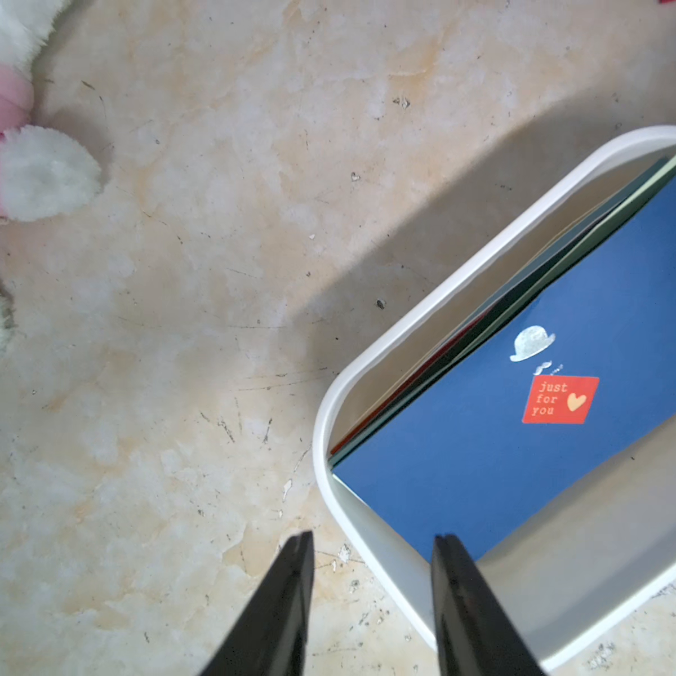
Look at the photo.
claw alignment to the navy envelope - 4.6 inches to the right; 0.9 inches up
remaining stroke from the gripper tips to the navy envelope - 4.5 inches
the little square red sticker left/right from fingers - 3.8 inches to the right
